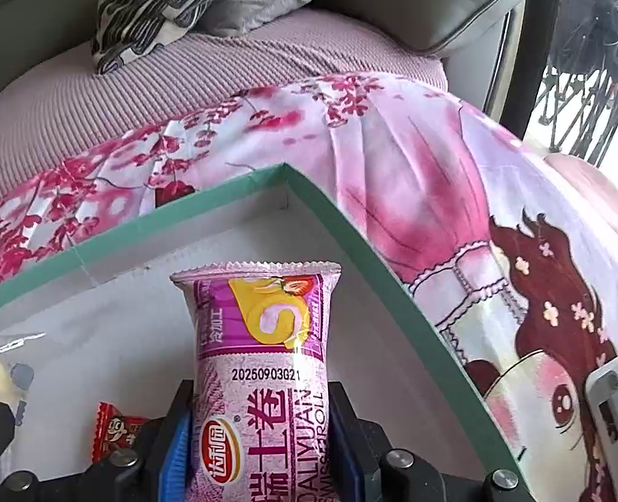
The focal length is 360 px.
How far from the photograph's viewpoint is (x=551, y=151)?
1050 mm

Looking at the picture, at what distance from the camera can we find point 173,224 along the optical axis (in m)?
0.18

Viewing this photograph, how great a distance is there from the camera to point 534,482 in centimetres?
10.7

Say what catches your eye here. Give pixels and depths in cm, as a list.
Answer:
- purple roll pack (261,410): 9.1 cm

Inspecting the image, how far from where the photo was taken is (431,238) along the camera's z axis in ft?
0.62

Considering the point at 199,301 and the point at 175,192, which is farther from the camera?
the point at 175,192

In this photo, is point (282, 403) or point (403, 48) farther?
point (403, 48)

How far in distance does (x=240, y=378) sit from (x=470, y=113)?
301 millimetres

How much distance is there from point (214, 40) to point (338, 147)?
0.877ft

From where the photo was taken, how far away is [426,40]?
41.2cm

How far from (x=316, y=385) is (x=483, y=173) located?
0.20m

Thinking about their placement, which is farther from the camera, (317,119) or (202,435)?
(317,119)

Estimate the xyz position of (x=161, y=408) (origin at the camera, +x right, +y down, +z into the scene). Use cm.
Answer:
(-6.1, 6.5, 13.1)

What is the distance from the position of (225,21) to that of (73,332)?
41.0cm

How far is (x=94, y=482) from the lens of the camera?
55 millimetres

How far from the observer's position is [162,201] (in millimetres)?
216

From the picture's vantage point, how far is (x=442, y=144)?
24.8 cm

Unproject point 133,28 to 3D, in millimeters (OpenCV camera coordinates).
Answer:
(-201, -286, 348)
